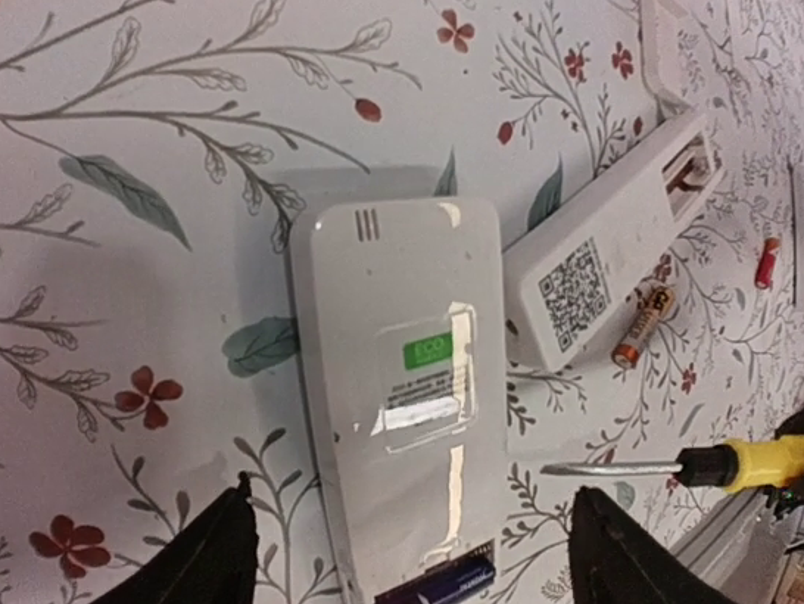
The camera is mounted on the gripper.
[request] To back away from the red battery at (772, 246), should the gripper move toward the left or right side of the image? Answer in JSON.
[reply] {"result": "left"}
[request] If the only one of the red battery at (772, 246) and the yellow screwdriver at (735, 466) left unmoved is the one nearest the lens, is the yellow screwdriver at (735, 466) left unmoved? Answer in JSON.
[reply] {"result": "yes"}
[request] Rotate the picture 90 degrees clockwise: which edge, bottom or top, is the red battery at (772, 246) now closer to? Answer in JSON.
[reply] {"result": "bottom"}
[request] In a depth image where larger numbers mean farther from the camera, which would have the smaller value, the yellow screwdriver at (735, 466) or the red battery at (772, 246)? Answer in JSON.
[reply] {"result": "the yellow screwdriver"}
